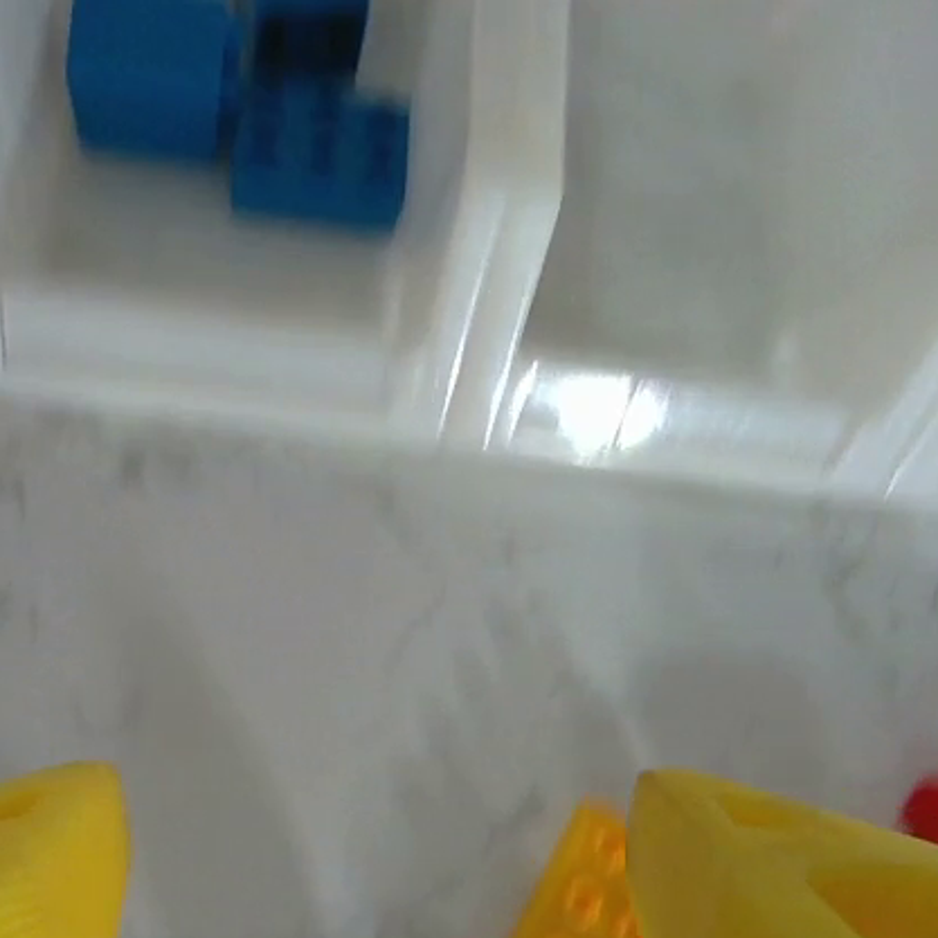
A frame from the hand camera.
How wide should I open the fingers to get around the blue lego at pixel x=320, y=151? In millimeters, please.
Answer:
47mm
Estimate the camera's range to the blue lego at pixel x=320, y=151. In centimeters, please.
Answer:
24.0cm
